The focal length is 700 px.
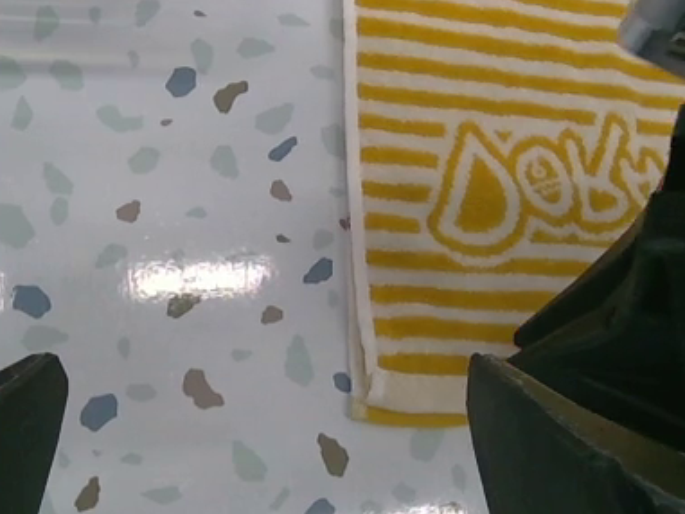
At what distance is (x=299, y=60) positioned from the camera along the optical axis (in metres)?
0.328

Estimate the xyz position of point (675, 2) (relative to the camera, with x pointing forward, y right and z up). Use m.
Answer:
(0.153, 0.071, 0.055)

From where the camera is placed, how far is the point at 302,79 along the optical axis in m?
0.326

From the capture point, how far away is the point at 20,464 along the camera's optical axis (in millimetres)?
120

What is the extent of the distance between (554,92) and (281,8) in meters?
0.145

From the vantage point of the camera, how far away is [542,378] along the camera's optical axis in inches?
10.01

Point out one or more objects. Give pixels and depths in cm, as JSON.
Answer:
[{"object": "yellow-and-white striped towel", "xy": [522, 85], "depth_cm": 35.9}]

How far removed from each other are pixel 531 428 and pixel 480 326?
0.210 m

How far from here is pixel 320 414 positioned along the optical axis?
0.299m

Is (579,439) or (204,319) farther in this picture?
(204,319)

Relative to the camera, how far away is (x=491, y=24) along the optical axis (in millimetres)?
364

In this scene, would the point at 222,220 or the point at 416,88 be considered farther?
the point at 416,88

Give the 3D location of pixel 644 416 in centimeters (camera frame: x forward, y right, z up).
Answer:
(23.4, 9.8, -5.2)

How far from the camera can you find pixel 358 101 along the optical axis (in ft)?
1.087

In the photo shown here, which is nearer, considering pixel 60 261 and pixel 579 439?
pixel 579 439

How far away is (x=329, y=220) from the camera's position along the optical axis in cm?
31.8

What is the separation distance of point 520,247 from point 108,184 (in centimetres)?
18.9

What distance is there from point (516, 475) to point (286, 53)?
0.253m
